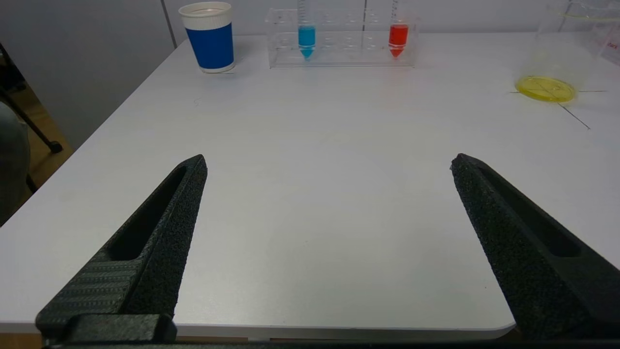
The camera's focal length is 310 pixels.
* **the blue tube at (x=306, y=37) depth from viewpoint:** 0.498 m
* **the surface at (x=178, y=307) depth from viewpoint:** 0.217 m
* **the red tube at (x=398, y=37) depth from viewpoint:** 0.486 m
